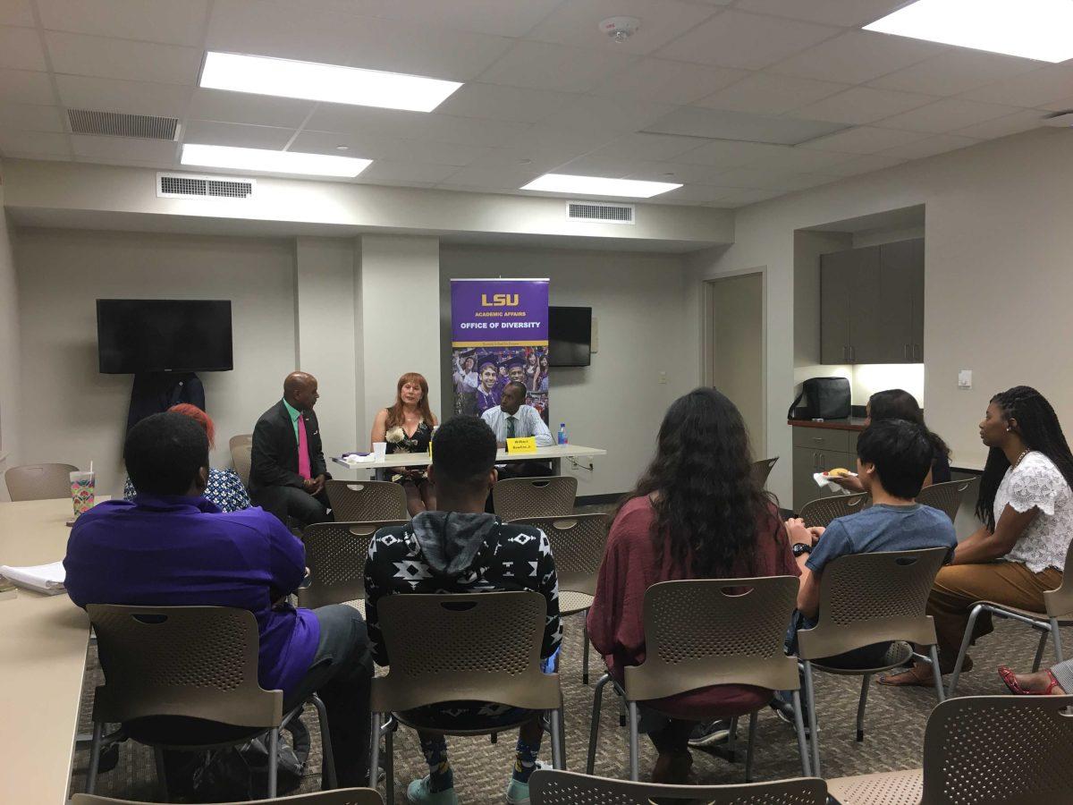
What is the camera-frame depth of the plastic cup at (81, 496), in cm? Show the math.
Edges: (74, 471), (77, 518)
True size across the line of sight ≈ 17.7 cm
Size in pixels = √((77 − 74)² + (518 − 471)²) = 47 px
Focal length ≈ 810 px
Distance from the camera = focal length × true size ÷ size in pixels = 810 × 17.7 ÷ 47 = 305.0 cm
